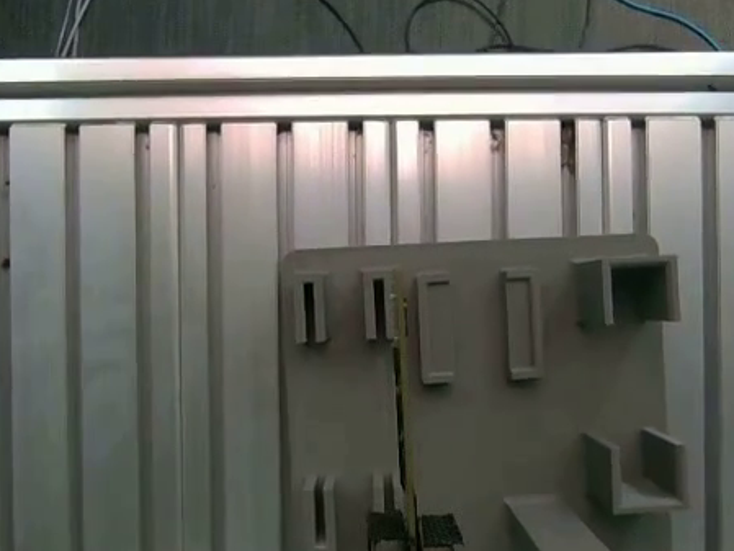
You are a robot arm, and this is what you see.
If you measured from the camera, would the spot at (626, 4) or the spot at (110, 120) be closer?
the spot at (110, 120)

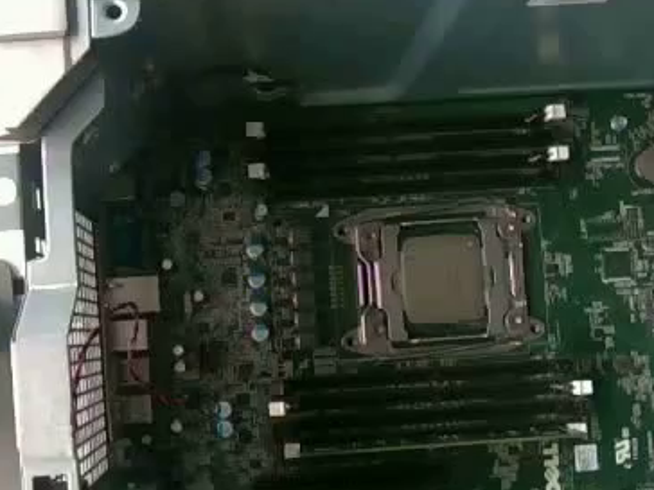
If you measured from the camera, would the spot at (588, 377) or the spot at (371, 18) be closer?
the spot at (371, 18)

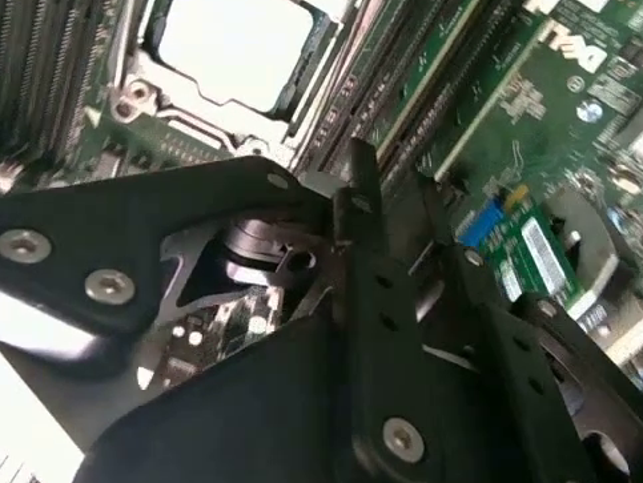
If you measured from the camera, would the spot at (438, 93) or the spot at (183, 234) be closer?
the spot at (183, 234)

